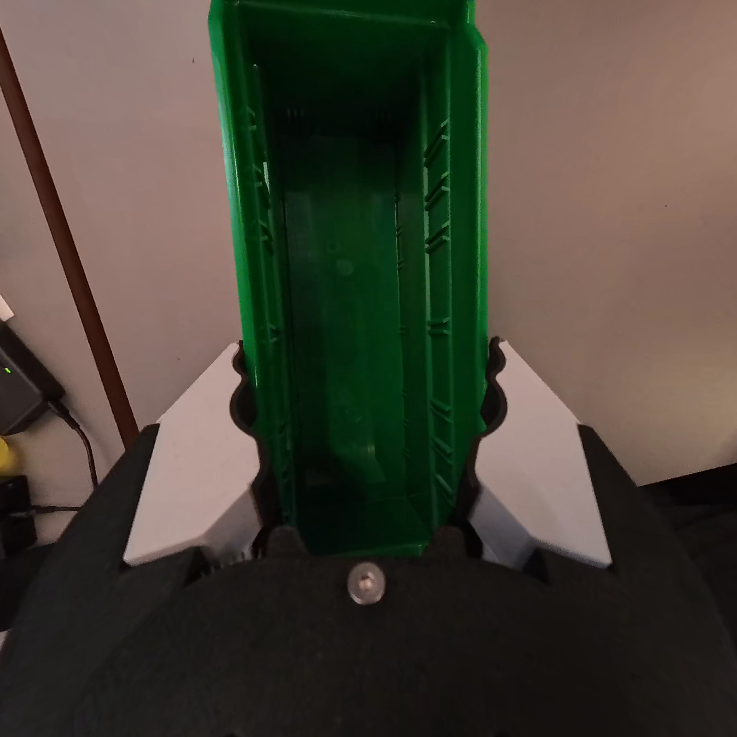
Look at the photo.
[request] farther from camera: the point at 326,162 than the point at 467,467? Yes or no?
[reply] yes
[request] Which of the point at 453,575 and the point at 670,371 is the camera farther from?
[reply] the point at 670,371
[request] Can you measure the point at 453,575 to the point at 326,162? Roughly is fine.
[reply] 23 cm
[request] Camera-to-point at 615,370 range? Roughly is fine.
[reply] 28 cm
